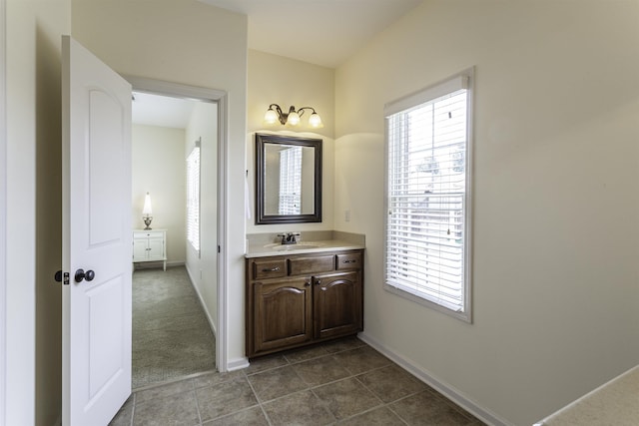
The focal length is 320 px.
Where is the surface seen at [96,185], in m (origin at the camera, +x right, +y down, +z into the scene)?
(-1.23, -0.15, 1.73)

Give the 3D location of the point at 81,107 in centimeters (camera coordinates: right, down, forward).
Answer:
(-122, -54, 162)

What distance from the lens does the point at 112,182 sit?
6.14ft

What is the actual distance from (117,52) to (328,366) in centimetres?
277

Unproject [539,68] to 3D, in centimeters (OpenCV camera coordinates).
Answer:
(115, -76, 164)

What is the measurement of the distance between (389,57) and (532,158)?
1532mm

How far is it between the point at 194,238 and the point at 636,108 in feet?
16.1

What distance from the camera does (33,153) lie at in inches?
59.8

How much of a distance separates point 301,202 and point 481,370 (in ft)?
6.92

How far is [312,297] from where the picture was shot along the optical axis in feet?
9.18

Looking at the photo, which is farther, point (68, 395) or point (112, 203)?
point (112, 203)

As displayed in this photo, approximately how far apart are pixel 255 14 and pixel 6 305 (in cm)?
241

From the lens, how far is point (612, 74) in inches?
54.2

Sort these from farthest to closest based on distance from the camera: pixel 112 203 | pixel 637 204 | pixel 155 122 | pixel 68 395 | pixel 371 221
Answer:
pixel 155 122
pixel 371 221
pixel 112 203
pixel 68 395
pixel 637 204

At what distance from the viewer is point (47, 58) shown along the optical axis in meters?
1.65

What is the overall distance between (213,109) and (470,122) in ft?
8.53

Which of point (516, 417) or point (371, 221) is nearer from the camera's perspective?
point (516, 417)

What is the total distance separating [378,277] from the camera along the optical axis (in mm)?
2848

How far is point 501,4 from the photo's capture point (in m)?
1.81

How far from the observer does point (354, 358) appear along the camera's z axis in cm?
267

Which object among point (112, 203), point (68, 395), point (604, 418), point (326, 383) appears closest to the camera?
point (604, 418)

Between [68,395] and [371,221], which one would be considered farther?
[371,221]

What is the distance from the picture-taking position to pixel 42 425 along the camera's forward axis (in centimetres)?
162
